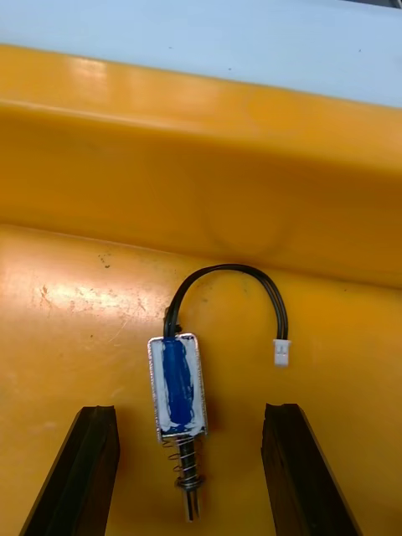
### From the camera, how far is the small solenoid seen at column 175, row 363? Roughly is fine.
0.10 meters

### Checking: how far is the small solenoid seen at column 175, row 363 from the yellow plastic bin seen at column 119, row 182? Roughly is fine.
0.06 meters

